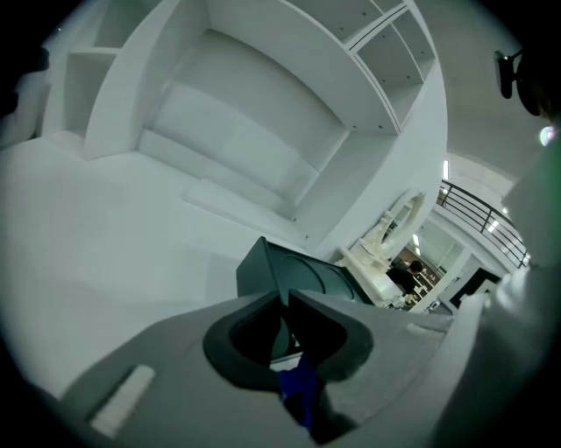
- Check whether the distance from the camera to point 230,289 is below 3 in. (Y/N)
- N
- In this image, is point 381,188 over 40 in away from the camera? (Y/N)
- N
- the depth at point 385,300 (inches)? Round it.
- 23 in or so.
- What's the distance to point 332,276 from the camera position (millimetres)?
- Its depth is about 239 mm.
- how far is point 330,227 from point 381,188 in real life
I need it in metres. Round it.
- Around 0.62 m, point to point.
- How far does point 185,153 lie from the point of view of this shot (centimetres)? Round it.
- It's about 35 cm away.
